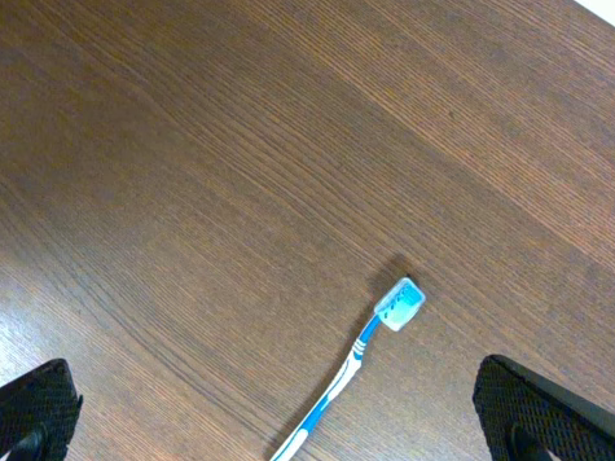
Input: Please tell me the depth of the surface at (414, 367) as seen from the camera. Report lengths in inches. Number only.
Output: 13.1
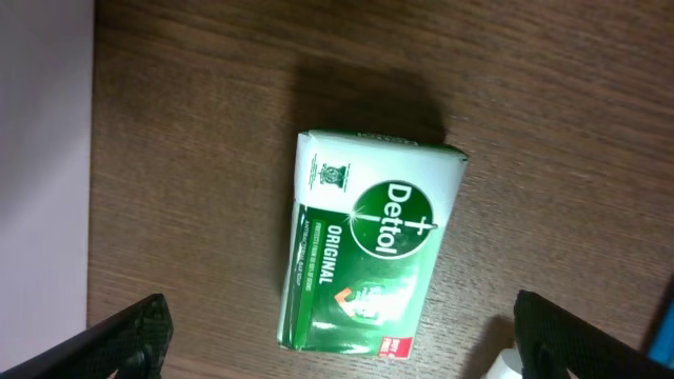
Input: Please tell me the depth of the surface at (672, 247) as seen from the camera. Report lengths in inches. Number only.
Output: 5.9
